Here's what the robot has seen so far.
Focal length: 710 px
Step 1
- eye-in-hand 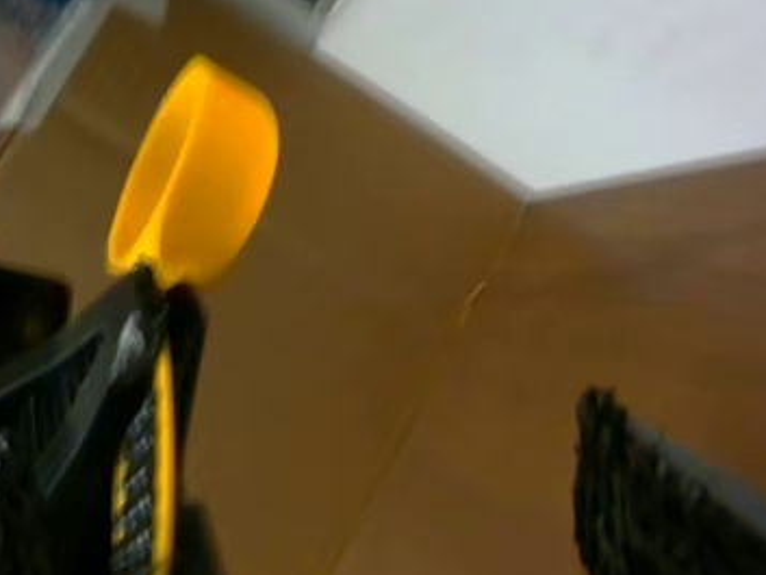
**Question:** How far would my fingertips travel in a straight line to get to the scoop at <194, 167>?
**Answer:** 9.4 centimetres

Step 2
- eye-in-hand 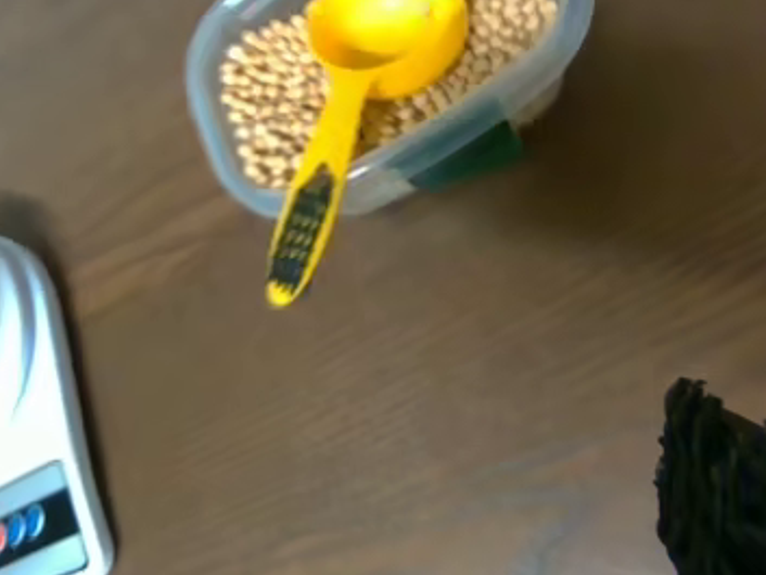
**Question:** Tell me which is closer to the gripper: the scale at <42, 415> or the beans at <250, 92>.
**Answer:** the beans

